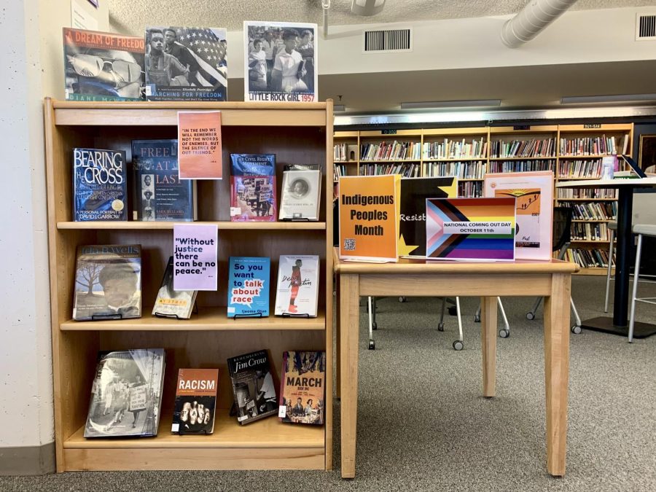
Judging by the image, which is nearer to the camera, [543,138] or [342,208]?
[342,208]

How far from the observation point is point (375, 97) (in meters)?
6.05

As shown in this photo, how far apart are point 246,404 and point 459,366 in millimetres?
1376

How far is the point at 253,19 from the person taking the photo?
4.55m

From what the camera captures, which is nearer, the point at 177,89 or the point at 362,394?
the point at 177,89

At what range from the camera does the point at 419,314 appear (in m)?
3.79

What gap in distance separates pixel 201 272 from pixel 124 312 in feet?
1.08

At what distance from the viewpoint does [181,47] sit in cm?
145

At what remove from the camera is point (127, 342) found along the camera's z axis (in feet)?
5.77

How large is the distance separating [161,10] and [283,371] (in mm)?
4152

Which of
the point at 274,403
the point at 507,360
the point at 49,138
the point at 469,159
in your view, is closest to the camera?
the point at 49,138

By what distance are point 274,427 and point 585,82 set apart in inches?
224

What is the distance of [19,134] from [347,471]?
1.50 m

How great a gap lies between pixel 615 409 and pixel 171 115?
221 cm

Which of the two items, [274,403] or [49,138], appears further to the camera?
[274,403]

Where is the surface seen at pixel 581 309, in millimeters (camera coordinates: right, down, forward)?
(2363, 591, 4035)

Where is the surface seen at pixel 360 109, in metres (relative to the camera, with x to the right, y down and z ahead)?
(0.52, -2.18, 6.92)

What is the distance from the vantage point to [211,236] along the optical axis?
1460mm

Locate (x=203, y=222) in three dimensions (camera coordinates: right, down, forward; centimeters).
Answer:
(-43, -8, 149)

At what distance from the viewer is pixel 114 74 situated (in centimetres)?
148

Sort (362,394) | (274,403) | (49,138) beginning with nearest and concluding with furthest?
(49,138), (274,403), (362,394)

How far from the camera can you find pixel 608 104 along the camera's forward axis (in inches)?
256

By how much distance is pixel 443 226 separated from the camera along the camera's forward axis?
1471 millimetres
